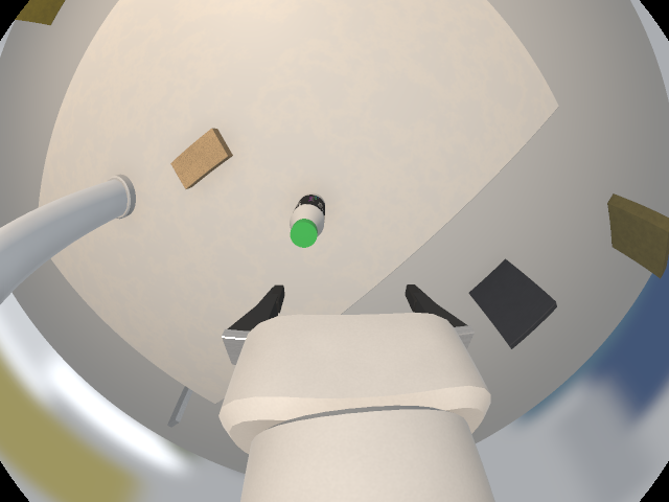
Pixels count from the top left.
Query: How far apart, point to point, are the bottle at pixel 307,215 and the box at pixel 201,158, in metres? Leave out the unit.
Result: 0.213
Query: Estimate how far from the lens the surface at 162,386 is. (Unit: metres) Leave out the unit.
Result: 1.749
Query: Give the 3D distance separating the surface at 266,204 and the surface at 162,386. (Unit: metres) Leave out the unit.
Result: 2.522
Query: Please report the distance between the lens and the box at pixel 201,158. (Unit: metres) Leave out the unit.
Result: 0.329
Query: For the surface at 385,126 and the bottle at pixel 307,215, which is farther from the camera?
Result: surface at 385,126
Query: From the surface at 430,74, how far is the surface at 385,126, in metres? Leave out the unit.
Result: 0.123
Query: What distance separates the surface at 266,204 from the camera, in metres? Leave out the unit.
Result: 0.387
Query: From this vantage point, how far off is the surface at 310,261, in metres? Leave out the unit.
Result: 0.431
